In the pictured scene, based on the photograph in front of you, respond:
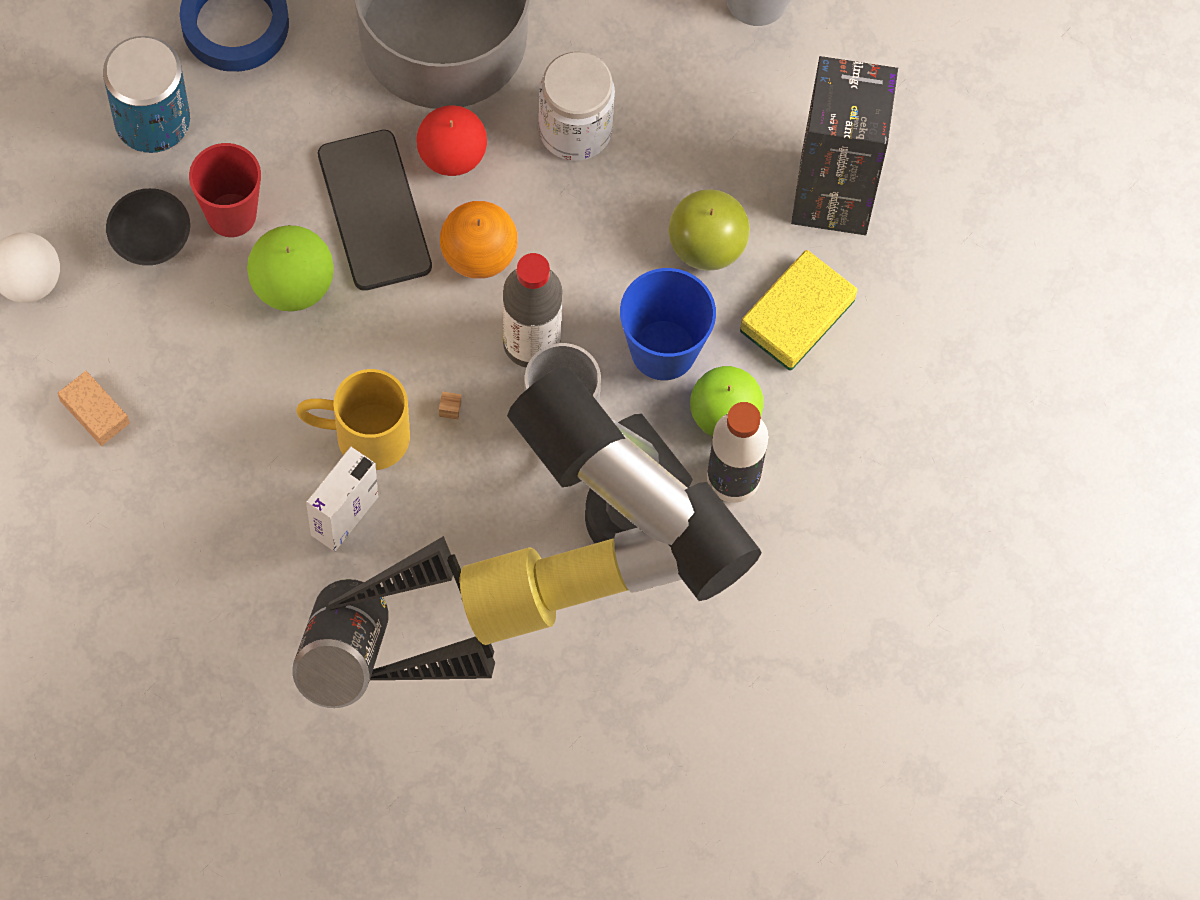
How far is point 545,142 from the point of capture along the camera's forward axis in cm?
339.8

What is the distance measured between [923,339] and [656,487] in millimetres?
528

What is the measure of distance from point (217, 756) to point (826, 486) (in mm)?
622

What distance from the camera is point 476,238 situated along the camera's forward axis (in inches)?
129.99

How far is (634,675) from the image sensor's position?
10.566ft

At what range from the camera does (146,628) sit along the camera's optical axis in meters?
3.224

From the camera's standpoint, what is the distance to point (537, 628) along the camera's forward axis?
2.968 metres

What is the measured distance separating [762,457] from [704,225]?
0.248 m

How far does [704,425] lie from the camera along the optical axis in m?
3.270

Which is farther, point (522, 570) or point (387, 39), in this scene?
point (387, 39)

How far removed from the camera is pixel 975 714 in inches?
126.60

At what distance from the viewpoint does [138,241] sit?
336.0 centimetres

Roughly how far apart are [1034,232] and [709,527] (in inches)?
25.31

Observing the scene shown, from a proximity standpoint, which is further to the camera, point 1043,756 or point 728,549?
point 1043,756

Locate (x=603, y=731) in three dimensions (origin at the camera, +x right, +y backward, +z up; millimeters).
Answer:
(3, -3200, -257)

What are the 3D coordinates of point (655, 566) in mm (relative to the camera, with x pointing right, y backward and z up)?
(46, -2930, -98)

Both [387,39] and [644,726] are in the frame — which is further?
[387,39]
